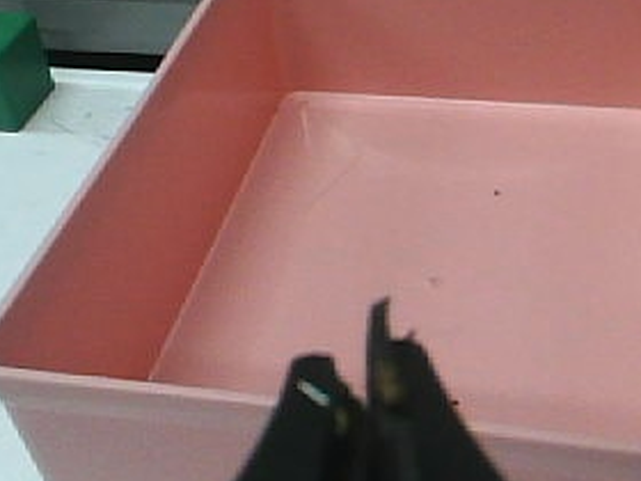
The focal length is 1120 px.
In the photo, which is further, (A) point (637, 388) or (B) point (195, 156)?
(B) point (195, 156)

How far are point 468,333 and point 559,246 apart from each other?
0.069m

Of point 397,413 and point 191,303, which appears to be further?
point 191,303

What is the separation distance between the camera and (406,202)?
54.9cm

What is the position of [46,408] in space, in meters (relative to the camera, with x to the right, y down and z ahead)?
(-0.085, 0.051, 0.359)

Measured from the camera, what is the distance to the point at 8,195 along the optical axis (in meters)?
0.593

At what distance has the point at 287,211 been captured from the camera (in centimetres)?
55.2

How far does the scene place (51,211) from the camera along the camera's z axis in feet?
1.898

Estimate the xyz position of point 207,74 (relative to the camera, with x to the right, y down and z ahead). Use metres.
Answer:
(-0.052, -0.076, 0.516)

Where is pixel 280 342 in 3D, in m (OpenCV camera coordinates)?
(-0.017, 0.043, 0.487)

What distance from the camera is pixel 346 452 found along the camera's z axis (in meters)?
0.097

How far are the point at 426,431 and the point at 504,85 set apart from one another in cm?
52.1

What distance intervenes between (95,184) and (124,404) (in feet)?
0.342

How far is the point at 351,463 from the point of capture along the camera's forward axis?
9.7cm

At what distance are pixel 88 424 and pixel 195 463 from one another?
0.116 ft

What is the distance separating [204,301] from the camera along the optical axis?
20.09 inches

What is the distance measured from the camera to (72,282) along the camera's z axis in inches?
16.19

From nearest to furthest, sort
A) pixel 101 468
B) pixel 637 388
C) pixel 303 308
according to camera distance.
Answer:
pixel 101 468 < pixel 637 388 < pixel 303 308

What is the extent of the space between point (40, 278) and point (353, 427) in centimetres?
30.7

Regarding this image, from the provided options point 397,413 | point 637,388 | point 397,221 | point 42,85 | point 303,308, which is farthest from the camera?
point 42,85

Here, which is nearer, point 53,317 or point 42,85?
point 53,317

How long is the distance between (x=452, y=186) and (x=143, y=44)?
0.223 m

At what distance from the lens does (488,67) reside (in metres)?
0.595
